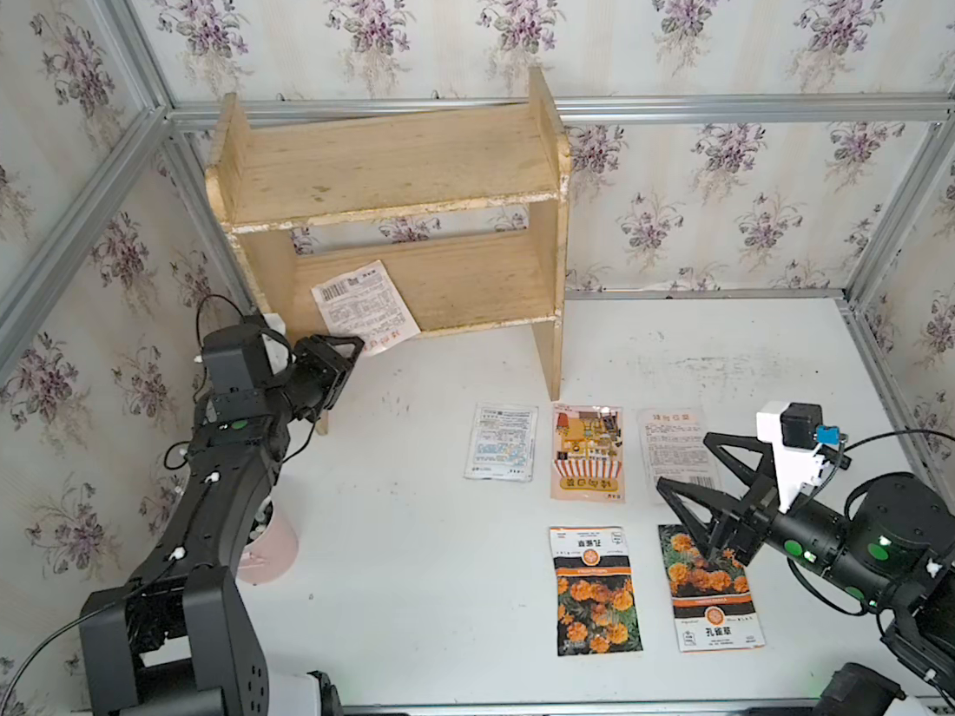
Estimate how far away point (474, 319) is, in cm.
90.3
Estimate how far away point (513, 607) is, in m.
0.856
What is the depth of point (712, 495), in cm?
55.3
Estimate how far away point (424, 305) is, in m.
0.924
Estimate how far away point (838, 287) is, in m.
1.284
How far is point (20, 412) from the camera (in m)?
0.716
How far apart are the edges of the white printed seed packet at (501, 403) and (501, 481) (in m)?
0.135
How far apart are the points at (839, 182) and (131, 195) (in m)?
1.100
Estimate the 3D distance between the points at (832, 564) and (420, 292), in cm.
63.9
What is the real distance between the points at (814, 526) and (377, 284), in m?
0.666
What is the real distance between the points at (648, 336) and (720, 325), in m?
0.152
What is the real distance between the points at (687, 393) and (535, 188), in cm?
50.1
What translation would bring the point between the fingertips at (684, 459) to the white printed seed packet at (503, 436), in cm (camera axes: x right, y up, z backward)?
-19.8, -2.8, -39.1
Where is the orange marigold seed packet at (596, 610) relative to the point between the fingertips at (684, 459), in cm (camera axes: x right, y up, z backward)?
-6.6, -23.7, -21.6
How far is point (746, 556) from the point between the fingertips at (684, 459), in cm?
10.9
